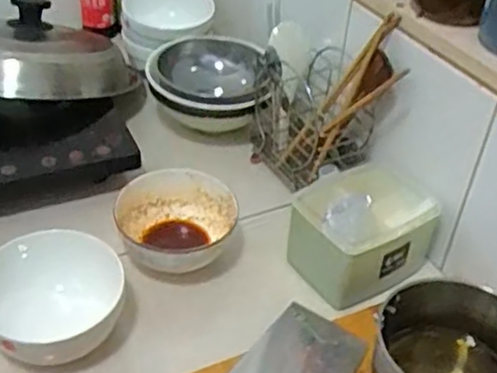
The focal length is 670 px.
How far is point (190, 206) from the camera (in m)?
0.761
